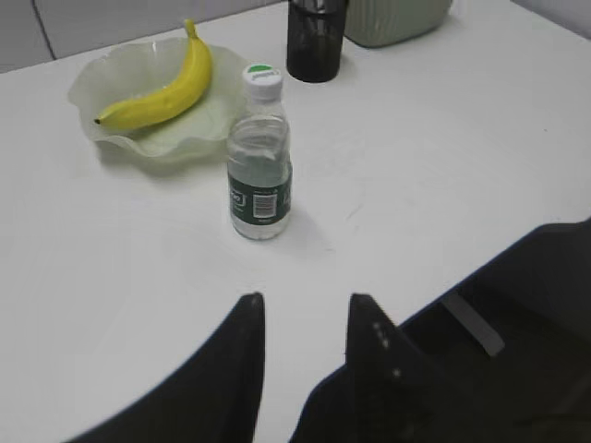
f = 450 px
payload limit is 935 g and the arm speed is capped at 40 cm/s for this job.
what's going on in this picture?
a black gripper is reaching over a white table with a clear green-capped bottle, a banana in a pale wavy-edged dish, and a dark cylindrical container behind them.
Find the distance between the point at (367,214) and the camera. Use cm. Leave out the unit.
48.0
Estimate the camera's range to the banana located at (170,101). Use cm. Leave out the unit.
54.4
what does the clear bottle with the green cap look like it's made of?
it looks like it's made of clear plastic.
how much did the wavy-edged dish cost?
can't tell from the photo
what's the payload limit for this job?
935 g
